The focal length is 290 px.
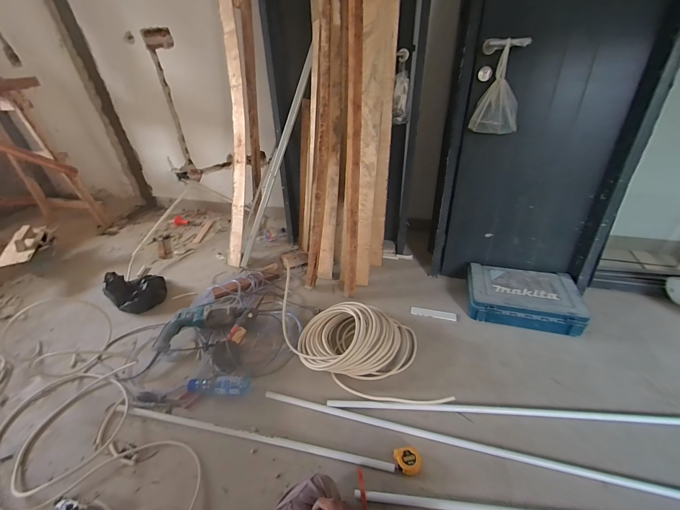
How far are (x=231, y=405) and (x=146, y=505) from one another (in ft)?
1.002

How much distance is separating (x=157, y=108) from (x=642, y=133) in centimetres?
252.6

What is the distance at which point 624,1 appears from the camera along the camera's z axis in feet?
3.070

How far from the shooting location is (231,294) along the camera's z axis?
4.714 feet

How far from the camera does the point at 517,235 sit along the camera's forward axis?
50.47 inches

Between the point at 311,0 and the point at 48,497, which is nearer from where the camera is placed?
the point at 48,497

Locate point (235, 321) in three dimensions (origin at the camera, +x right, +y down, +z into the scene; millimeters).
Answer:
(-454, 290, 1252)

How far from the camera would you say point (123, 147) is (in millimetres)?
2212

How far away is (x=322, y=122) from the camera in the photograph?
4.070ft

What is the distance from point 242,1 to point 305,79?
447 millimetres

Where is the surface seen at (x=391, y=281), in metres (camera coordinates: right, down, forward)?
(0.264, 0.138, 1.471)

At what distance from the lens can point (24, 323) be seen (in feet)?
4.514

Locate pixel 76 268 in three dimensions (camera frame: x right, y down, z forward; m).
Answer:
(-1.572, 0.083, 1.717)

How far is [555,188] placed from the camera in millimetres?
1181

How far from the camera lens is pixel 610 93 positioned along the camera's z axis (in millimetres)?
1082

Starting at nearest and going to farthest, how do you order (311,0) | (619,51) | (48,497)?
(48,497), (619,51), (311,0)

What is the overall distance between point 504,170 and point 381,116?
0.596 metres

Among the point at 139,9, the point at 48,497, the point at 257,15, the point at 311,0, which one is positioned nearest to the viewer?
the point at 48,497

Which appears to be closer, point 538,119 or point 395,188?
point 538,119

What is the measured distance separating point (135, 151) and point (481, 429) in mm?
2745

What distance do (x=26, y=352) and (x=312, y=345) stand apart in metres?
1.237

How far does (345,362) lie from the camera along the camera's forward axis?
1.040 metres
